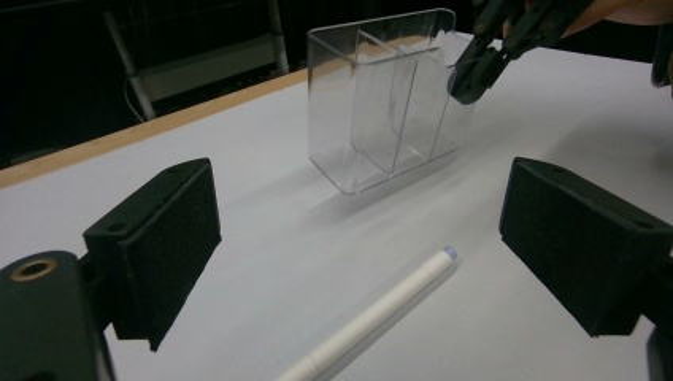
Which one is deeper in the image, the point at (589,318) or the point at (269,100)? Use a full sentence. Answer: Of the pair the point at (269,100) and the point at (589,318), the one farther out is the point at (269,100).
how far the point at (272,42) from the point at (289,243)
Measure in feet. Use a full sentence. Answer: The distance of the point at (272,42) from the point at (289,243) is about 6.0 ft.
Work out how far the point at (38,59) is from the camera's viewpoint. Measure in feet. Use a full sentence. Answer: Looking through the camera, the point at (38,59) is about 5.0 ft away.
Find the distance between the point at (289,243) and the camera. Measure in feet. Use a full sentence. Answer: The camera's distance to the point at (289,243) comes out to 0.9 ft.
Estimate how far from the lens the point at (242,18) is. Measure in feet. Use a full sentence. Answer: The point at (242,18) is at a depth of 7.0 ft.
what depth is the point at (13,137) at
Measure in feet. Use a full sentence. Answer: The estimated depth of the point at (13,137) from the camera is 5.5 ft.
